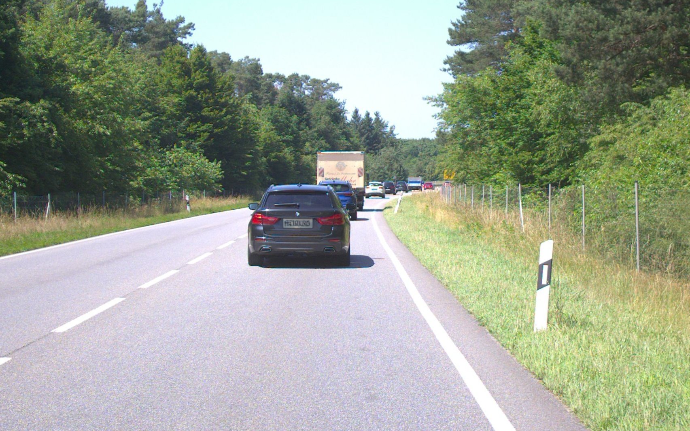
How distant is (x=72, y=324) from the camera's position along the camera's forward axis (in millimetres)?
14681

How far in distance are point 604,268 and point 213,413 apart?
40.3 feet

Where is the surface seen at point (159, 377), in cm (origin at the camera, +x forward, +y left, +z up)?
(1089, 146, -126)

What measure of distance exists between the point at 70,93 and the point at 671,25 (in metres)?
27.7

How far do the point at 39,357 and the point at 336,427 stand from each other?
4159mm

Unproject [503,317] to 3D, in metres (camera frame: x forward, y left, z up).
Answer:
(14.82, -1.69, -1.09)

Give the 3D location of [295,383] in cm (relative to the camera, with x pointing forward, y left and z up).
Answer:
(1053, 38, -126)

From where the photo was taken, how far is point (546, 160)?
6225cm

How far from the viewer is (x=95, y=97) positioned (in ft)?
213

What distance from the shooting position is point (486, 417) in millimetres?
9128

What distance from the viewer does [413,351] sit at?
41.8ft

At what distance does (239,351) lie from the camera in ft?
41.0

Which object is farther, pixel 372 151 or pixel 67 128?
pixel 372 151

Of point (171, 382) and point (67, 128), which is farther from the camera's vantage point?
point (67, 128)

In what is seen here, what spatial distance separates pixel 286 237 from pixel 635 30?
793 inches

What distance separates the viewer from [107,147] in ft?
201

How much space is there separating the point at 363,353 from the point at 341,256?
11292 millimetres

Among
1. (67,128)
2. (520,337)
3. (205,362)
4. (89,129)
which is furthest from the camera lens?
(89,129)

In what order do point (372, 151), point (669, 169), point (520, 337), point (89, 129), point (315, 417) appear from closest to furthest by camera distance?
point (315, 417)
point (520, 337)
point (669, 169)
point (89, 129)
point (372, 151)

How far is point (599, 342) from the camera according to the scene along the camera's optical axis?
479 inches

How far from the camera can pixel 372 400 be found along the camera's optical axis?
32.2ft

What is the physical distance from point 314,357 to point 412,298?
6.15 meters

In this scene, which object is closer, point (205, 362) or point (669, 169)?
point (205, 362)
